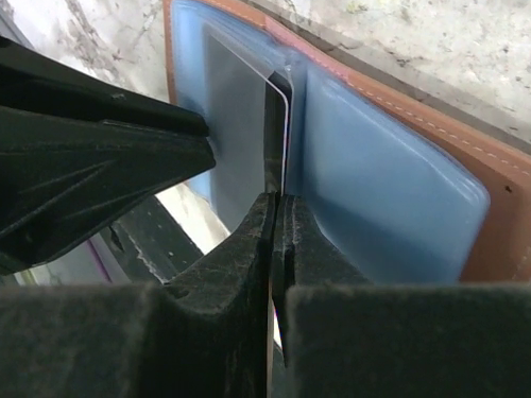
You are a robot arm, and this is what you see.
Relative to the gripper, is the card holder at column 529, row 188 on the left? no
